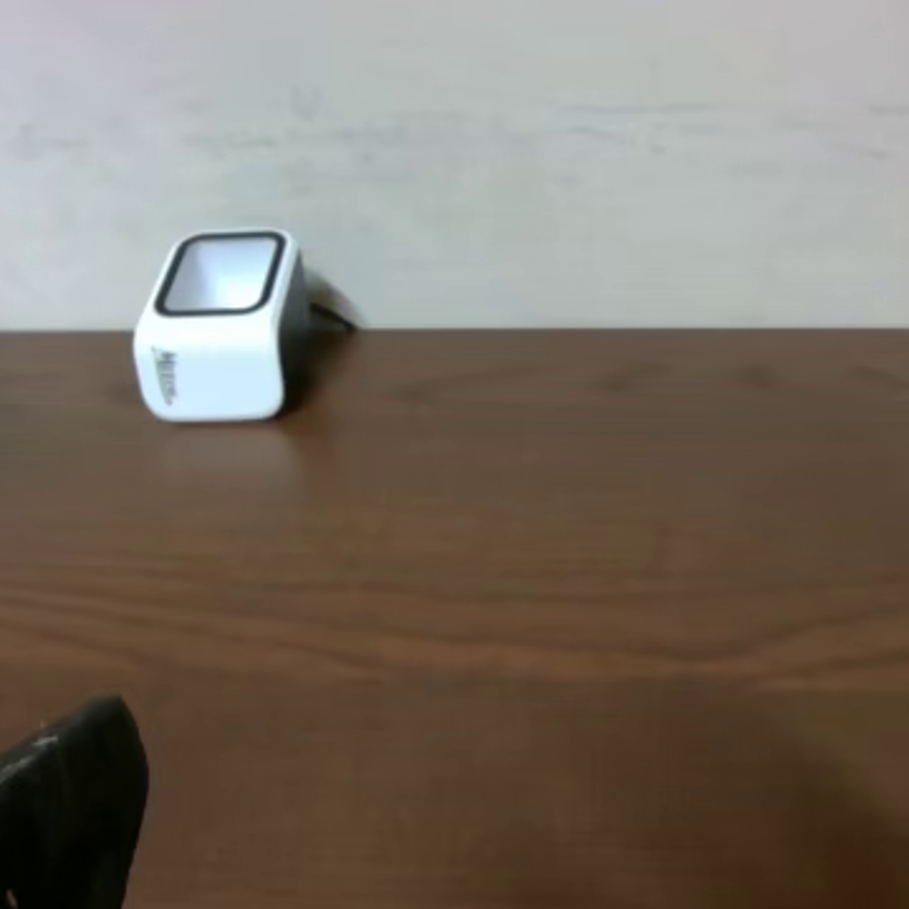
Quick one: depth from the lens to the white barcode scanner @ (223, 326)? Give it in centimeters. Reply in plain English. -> The camera sees the white barcode scanner @ (223, 326) at a depth of 48.1 cm.
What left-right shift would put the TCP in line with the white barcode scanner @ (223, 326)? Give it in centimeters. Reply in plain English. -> Measured sideways from the fingers, the position of the white barcode scanner @ (223, 326) is 18.8 cm to the left.
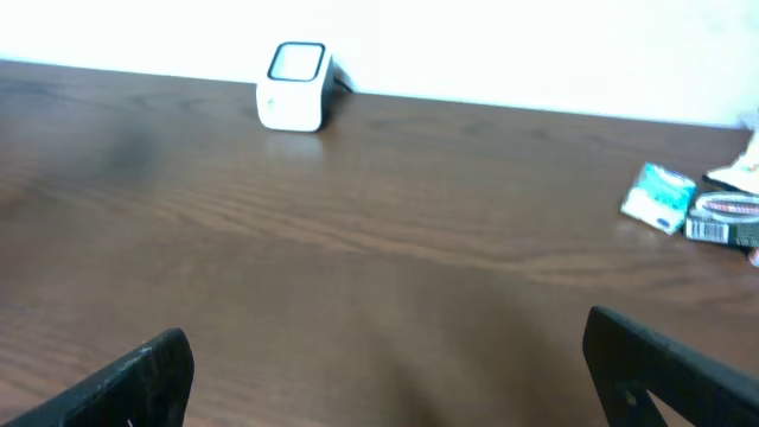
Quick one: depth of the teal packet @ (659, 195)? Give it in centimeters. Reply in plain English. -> The camera sees the teal packet @ (659, 195) at a depth of 38.2 cm.
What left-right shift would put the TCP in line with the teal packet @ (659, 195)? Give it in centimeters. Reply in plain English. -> Measured sideways from the fingers, the position of the teal packet @ (659, 195) is 28.3 cm to the right.
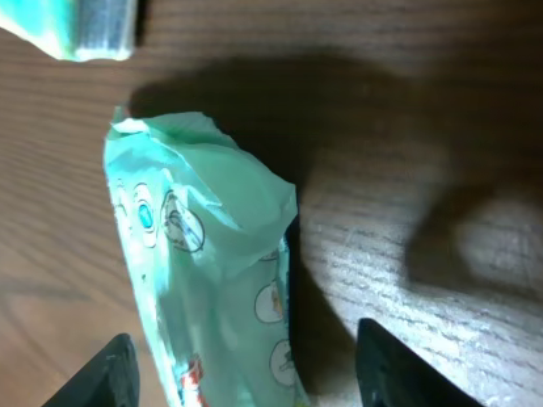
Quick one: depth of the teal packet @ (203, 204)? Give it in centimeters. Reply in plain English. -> The camera sees the teal packet @ (203, 204) at a depth of 9.3 cm.
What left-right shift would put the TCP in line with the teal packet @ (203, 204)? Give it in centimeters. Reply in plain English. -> Measured sideways from the fingers, the position of the teal packet @ (203, 204) is 0.6 cm to the left.
